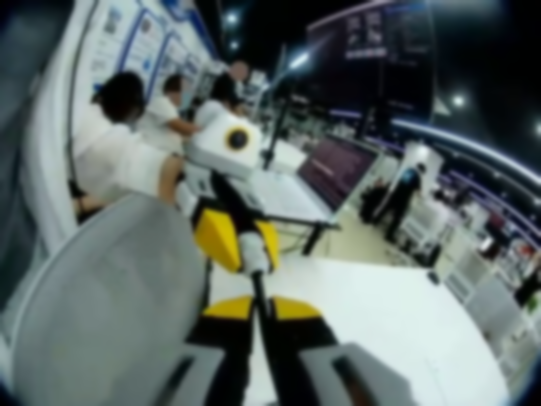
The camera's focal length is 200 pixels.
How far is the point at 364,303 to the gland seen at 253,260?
54.3 centimeters.
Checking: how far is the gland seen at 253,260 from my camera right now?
12.6 centimeters.
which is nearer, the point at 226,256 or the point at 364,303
The point at 226,256.
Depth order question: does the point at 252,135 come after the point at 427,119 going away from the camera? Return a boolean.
False
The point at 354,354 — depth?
4.9 centimeters.
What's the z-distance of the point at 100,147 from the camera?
20.3 centimeters.
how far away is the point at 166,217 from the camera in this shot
29.0 centimeters.
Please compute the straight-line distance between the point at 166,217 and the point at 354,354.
30.9 centimeters.
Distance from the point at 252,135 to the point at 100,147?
22.1 centimeters.
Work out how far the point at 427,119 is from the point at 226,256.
49.1 centimeters.
